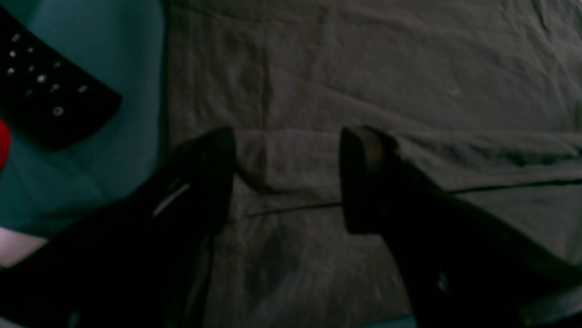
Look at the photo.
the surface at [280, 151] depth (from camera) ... 0.158 m.
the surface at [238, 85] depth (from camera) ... 0.179 m.
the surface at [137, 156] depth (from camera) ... 0.156 m.
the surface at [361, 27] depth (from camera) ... 0.211 m.
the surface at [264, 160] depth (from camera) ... 0.155 m.
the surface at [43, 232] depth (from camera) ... 0.138 m.
